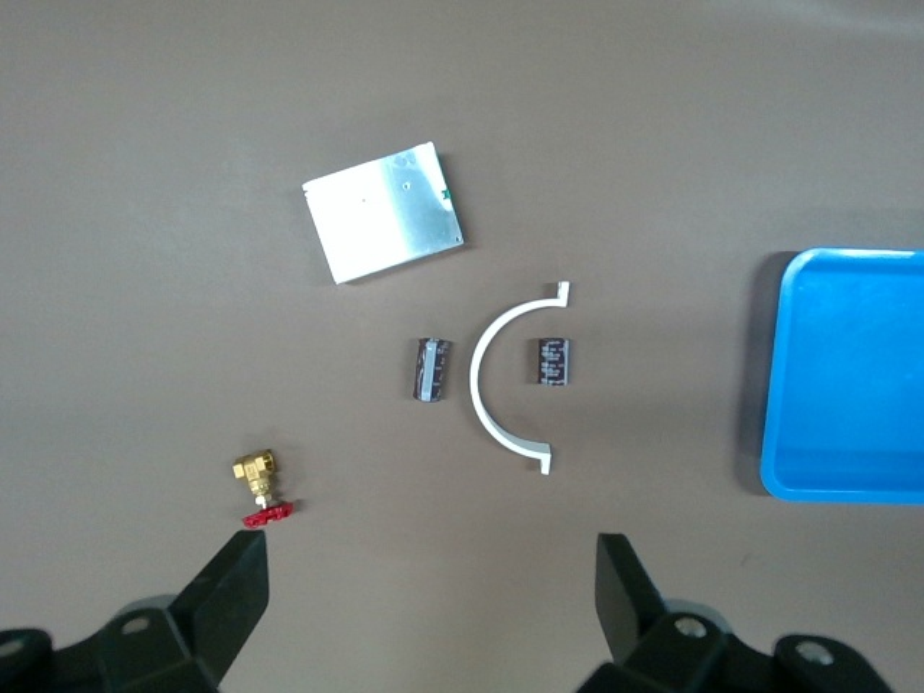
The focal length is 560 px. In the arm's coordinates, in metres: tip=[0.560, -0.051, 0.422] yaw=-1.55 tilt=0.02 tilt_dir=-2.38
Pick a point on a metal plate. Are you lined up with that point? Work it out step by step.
Metal plate: at (383, 212)
Where the gripper would land: (451, 369)
Gap right in the picture ≈ -0.060 m
Gap up in the picture ≈ 0.157 m
Picture right, in the arm's axes = (cos(yaw), sin(yaw)) = (cos(-1.55), sin(-1.55)) = (0.021, -1.000)
Picture up, in the arm's axes = (-sin(yaw), cos(yaw)) = (1.000, 0.021)
Move = gap right × picture right + gap up × picture up = -0.060 × (0.021, -1.000) + 0.157 × (1.000, 0.021) = (0.156, 0.063) m
New position = tip + move = (0.560, -0.051) + (0.156, 0.063) = (0.716, 0.012) m
Distance to move = √(0.156² + 0.063²) = 0.168 m
Lined up (within 0.02 m)? 0.168 ≥ 0.02, so no
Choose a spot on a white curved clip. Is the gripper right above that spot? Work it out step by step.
White curved clip: at (530, 448)
Where the gripper would land: (451, 369)
Gap right in the picture ≈ 0.080 m
Gap up in the picture ≈ -0.082 m
Picture right, in the arm's axes = (cos(yaw), sin(yaw)) = (cos(-1.55), sin(-1.55)) = (0.021, -1.000)
Picture up, in the arm's axes = (-sin(yaw), cos(yaw)) = (1.000, 0.021)
Move = gap right × picture right + gap up × picture up = 0.080 × (0.021, -1.000) + (-0.082) × (1.000, 0.021) = (-0.080, -0.082) m
New position = tip + move = (0.560, -0.051) + (-0.080, -0.082) = (0.480, -0.133) m
Distance to move = √((-0.080)² + (-0.082)²) = 0.115 m
Lined up (within 0.02 m)? 0.115 ≥ 0.02, so no
